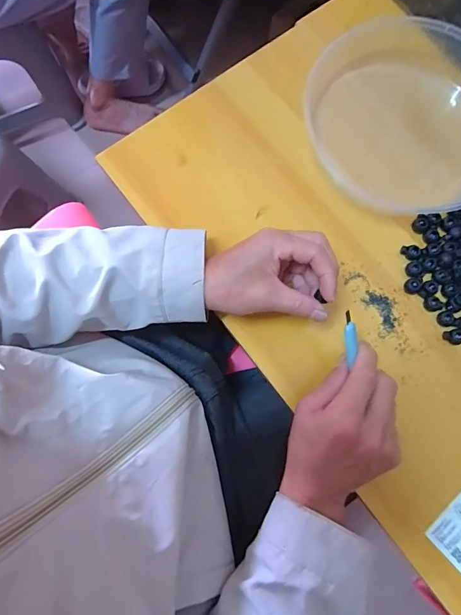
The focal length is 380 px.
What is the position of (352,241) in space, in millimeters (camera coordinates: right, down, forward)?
(131, -71, 423)

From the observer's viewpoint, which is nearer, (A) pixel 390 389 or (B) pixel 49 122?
(A) pixel 390 389

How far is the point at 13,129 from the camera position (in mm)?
939

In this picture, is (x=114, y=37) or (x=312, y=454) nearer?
(x=312, y=454)

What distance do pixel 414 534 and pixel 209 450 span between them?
205 mm

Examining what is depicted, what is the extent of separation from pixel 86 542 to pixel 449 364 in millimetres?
365

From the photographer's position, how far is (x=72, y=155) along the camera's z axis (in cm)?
105.1

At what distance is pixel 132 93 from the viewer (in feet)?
3.219

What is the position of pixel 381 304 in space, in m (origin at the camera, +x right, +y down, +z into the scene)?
(0.157, -0.003, 0.405)

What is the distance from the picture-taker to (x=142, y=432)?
331 mm

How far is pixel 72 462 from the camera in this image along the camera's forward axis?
0.995 ft

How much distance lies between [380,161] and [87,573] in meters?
0.478

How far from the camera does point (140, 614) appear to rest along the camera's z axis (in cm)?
24.0

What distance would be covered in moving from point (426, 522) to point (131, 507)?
0.891ft

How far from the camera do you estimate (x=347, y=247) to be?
0.420 metres

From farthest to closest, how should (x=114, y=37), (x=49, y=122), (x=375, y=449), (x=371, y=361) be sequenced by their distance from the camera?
1. (x=49, y=122)
2. (x=114, y=37)
3. (x=371, y=361)
4. (x=375, y=449)

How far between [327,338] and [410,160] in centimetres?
23.5

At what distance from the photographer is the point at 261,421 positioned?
44.8 cm

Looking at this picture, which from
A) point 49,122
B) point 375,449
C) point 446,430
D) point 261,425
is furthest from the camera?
point 49,122

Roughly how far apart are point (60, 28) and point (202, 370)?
3.497 ft

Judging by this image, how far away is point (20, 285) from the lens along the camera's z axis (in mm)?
336

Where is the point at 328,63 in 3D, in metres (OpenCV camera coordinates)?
(0.108, -0.271, 0.433)

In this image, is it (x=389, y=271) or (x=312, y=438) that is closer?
(x=312, y=438)
